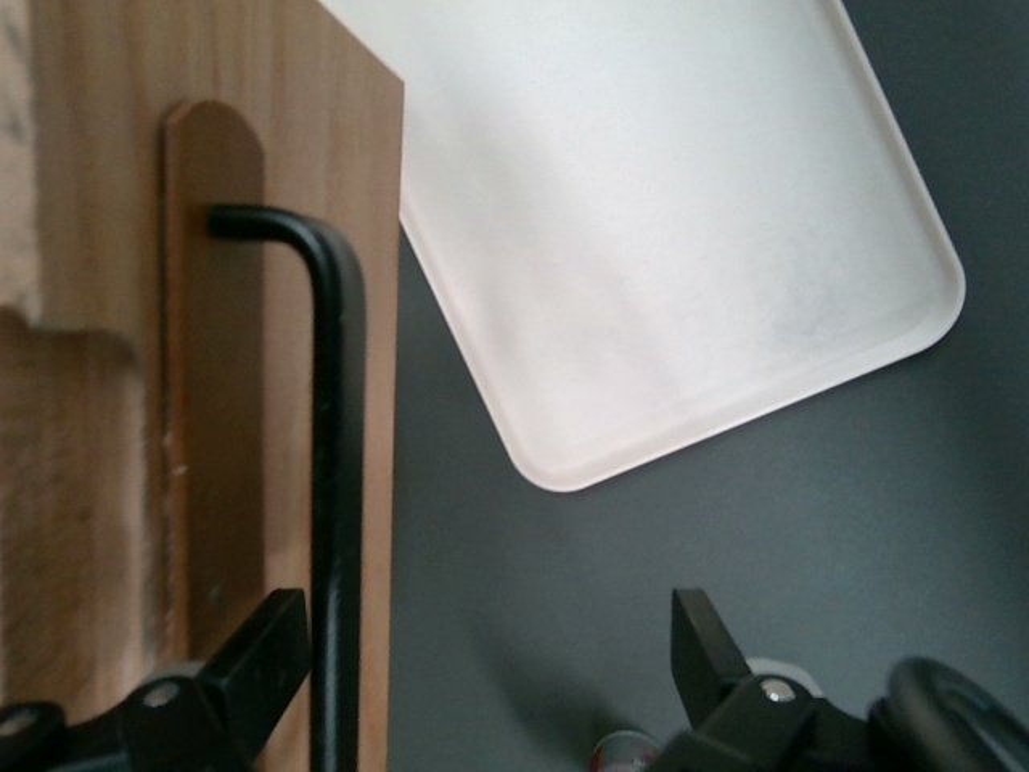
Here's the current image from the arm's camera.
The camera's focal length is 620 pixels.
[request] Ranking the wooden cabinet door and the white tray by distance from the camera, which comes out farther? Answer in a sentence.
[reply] The white tray is more distant.
